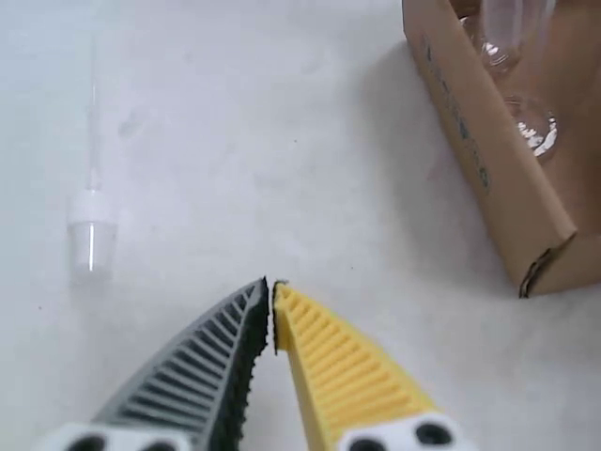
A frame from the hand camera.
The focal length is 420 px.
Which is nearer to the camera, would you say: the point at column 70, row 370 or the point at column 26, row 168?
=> point at column 70, row 370
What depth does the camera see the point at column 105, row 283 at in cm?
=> 22.8
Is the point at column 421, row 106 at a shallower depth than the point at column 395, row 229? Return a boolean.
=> False
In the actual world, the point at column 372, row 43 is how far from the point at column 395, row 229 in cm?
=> 14.3
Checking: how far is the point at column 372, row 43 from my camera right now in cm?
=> 28.9
